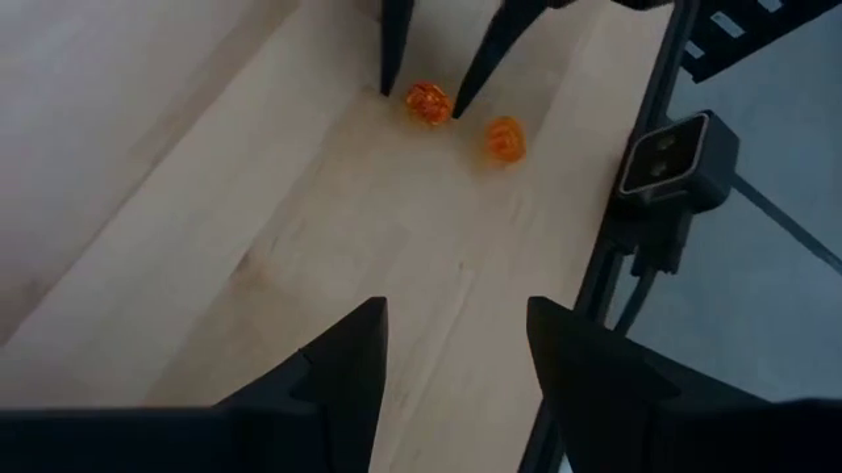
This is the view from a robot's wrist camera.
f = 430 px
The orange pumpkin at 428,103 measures 2.3 centimetres across.
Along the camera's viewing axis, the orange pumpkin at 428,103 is 21.1 centimetres out.
